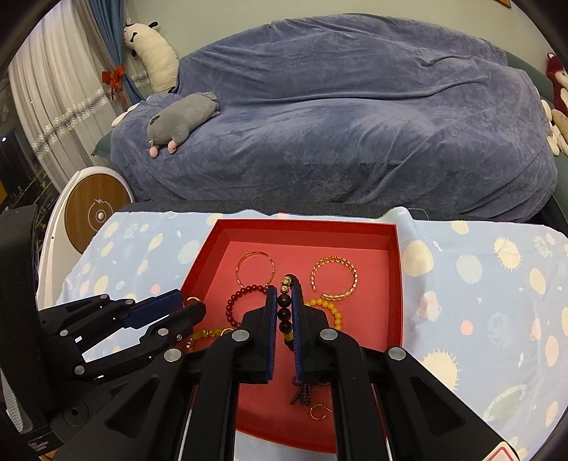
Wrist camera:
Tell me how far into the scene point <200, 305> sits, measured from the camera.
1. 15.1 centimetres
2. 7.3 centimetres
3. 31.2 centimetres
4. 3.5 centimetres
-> 1
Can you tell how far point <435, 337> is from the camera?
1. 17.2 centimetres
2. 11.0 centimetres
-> 1
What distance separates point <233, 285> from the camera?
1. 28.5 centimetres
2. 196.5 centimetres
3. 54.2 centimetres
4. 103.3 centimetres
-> 1
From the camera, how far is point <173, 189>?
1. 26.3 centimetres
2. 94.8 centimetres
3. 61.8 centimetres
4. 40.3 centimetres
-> 2
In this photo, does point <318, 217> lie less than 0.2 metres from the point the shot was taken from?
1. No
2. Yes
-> 1
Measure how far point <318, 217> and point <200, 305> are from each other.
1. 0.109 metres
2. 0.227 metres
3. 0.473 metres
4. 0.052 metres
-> 2
